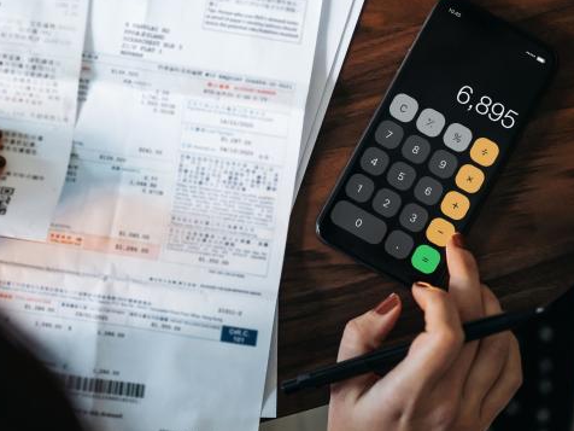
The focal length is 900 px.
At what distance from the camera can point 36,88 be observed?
23.8 inches

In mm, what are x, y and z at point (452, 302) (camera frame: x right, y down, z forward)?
(106, 55, 575)

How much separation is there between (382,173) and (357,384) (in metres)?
0.14

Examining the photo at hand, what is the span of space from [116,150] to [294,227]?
131 millimetres

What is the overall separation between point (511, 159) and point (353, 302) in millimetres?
144

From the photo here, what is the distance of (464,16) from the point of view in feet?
1.96

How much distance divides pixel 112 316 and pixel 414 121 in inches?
9.4

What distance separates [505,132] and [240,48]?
0.19 meters

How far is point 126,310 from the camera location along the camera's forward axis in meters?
0.60

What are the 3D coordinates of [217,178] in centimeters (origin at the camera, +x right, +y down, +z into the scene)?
(-5, -3, 60)

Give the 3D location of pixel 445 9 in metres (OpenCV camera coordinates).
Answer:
(0.11, -0.14, 0.60)

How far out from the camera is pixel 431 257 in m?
0.60

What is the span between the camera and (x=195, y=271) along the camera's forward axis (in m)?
0.60

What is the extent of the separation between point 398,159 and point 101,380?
0.24 meters

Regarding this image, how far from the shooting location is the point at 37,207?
601 mm

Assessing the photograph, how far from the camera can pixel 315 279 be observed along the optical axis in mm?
605

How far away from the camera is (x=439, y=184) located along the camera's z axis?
23.6 inches

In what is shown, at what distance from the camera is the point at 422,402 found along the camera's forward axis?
590 millimetres
